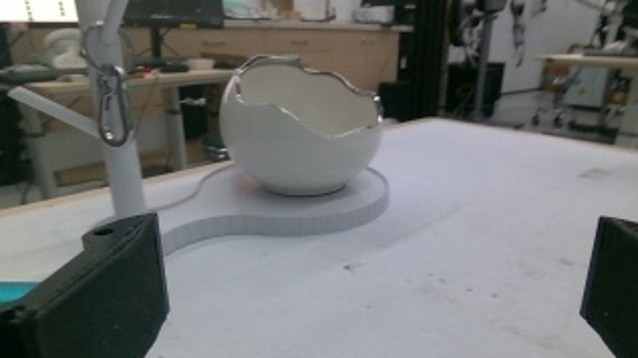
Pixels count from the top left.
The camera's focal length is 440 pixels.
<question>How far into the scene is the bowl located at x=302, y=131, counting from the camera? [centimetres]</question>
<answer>31.2</answer>
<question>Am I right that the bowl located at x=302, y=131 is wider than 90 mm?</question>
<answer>yes</answer>
